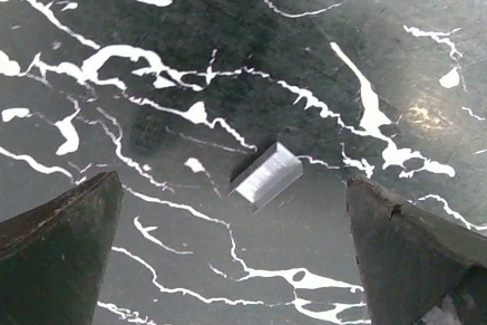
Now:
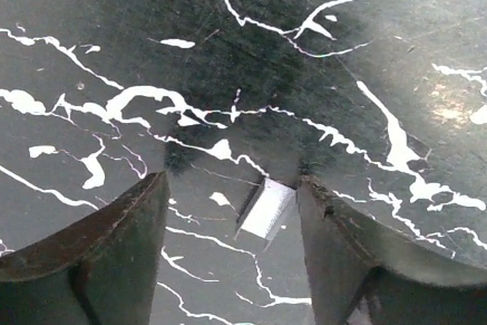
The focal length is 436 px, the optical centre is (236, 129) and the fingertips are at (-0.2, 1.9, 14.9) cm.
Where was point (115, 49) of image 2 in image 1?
[92, 6]
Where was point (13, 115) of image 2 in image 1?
out of view
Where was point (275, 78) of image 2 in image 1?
[251, 38]
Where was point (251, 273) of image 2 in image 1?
[225, 244]
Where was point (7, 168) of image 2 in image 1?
out of view
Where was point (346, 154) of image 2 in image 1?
[319, 118]
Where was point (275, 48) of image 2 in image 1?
[251, 7]
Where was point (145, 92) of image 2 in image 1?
[121, 51]
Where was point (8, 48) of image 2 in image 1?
out of view
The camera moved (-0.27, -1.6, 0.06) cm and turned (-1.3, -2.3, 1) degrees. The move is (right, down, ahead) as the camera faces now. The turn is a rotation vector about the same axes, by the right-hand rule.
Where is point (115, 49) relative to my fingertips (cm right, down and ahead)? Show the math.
Same point in image 1: (92, 6)
Lens distortion: small
Without the rotation = (92, 6) rotated by (1.3, 2.3, -1) degrees = (108, -1)
Disparity in y = -1 - 49 = -50 px
Pixels from centre = -1 - 129 = -130 px
Depth = (focal length * move down - pixels from centre * move ahead) / disparity = (436 * (-1.6) - (-130) * 0.06) / (-50) = (-697.6 - (-7.8)) / (-50) = -689.8 / (-50) = 13.8 cm
Right of the camera = (x - centre x) * depth / focal length = (115 - 236) * 13.8 / 436 = -3.8 cm
Down from the camera = (y - centre y) * depth / focal length = (49 - 129) * 13.8 / 436 = -2.5 cm
Offset = (right, down, depth) - fingertips = (-3.8, -2.5, 13.8) - (-0.2, 1.9, 14.9) = (-3.6, -4.4, -1.1) cm
Between the fingers? no
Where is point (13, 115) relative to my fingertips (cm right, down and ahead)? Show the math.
Same point in image 1: out of view, so can't triangulate
Depth by eye ≈ 15.4 cm
Right of the camera = (x - centre x) * depth / focal length = (13 - 236) * 15.4 / 436 = -7.9 cm
Down from the camera = (y - centre y) * depth / focal length = (115 - 129) * 15.4 / 436 = -0.5 cm
Offset = (right, down, depth) - fingertips = (-7.9, -0.5, 15.4) - (-0.2, 1.9, 14.9) = (-7.7, -2.4, 0.5) cm
Between the fingers? no
